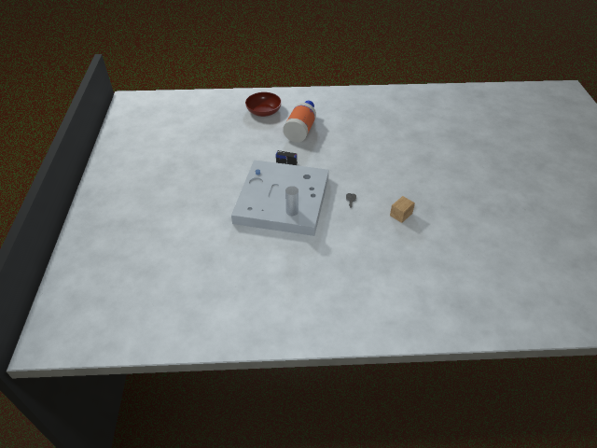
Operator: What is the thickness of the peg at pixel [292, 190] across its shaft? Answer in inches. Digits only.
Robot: 1.1
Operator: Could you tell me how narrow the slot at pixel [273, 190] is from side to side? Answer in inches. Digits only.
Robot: 0.7
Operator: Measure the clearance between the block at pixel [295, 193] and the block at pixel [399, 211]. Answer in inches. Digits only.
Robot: 6.3
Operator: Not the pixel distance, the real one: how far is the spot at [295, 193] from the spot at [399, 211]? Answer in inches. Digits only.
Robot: 9.5
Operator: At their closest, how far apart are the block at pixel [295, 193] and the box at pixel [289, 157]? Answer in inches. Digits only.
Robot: 0.9
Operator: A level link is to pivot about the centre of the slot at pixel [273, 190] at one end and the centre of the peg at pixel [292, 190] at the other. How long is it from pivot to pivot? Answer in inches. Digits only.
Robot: 3.2
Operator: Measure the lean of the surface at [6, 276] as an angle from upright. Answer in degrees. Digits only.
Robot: 0
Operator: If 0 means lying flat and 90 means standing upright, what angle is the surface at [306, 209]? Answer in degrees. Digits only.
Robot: 0
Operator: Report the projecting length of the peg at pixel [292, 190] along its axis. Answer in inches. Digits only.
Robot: 2.5
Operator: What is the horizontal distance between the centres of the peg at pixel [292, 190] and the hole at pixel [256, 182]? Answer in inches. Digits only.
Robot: 5.2
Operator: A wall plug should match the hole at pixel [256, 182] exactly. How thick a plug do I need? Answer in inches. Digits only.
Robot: 1.3
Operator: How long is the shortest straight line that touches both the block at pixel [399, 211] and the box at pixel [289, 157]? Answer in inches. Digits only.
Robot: 10.9
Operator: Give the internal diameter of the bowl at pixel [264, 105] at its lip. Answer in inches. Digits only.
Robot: 3.9
